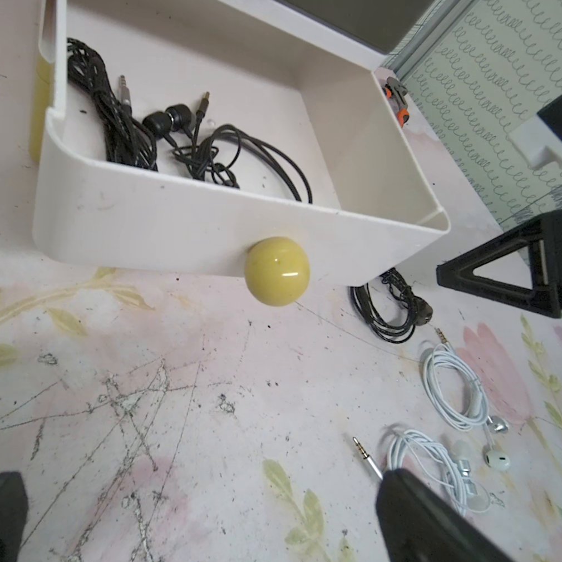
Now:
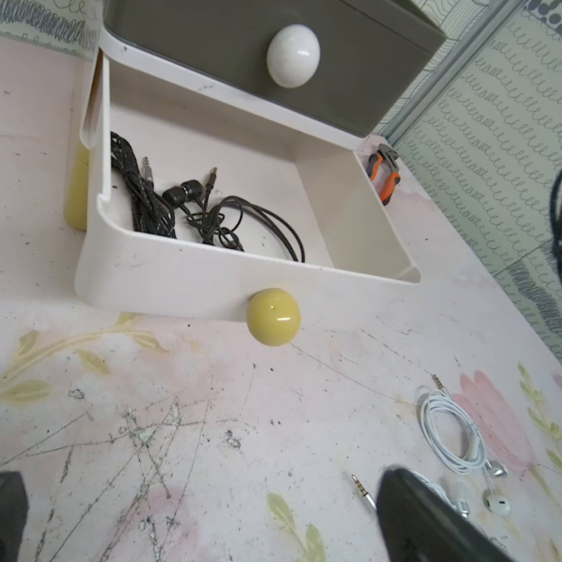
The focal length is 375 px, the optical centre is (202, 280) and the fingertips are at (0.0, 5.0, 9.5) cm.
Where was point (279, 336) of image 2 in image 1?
[283, 295]
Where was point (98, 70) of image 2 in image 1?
out of view
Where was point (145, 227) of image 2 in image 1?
[120, 161]
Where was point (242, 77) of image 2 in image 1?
out of view
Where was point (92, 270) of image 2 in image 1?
[52, 214]
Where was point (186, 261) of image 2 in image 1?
[169, 201]
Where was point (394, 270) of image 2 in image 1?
[417, 215]
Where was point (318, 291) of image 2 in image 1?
[331, 239]
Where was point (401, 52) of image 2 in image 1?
out of view
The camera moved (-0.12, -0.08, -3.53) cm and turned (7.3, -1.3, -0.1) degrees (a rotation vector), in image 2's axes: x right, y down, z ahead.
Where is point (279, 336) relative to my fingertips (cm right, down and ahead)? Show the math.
Match in image 1: (283, 295)
Lens distortion: small
Without the rotation = (283, 295) rotated by (-7.3, 1.3, 0.1) degrees = (293, 344)
Disparity in x = 293 - 279 = 14 px
Pixels from centre = 293 - 202 = 91 px
Depth = (focal length * move right - pixels from centre * move ahead) / disparity = (375 * (-0.12) - 91 * (-3.53)) / 14 = (-45 - (-321.23)) / 14 = 276.23 / 14 = 19.7 cm
Right of the camera ~ 4.0 cm
Down from the camera ~ 2.7 cm
Offset = (right, down, depth) - fingertips = (4.0, 2.7, 19.7) - (0.0, 5.0, 9.5) = (4.0, -2.3, 10.2) cm
Between the fingers? no
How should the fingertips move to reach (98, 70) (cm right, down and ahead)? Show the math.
Match in image 1: out of view, so can't triangulate
Estimated depth ~ 22.6 cm
Right of the camera ~ -6.3 cm
Down from the camera ~ -11.8 cm
Offset = (right, down, depth) - fingertips = (-6.3, -11.8, 22.6) - (0.0, 5.0, 9.5) = (-6.3, -16.8, 13.1) cm
Between the fingers? no
